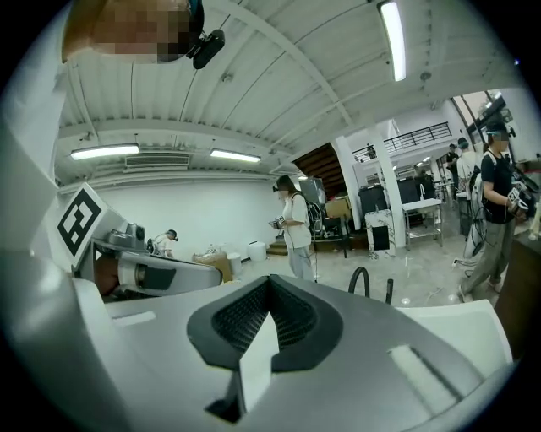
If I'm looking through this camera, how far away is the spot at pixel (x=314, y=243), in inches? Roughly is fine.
About 125 inches from the camera.
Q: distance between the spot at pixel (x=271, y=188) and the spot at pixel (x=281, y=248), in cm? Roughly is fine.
It's about 231 centimeters.
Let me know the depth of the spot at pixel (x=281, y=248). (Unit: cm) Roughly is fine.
Maybe 377 centimeters.
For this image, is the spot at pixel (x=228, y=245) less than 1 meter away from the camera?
No.
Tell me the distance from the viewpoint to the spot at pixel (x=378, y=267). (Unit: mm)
That's 1589 millimeters.
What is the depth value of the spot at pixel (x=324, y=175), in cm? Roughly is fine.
About 407 centimeters.
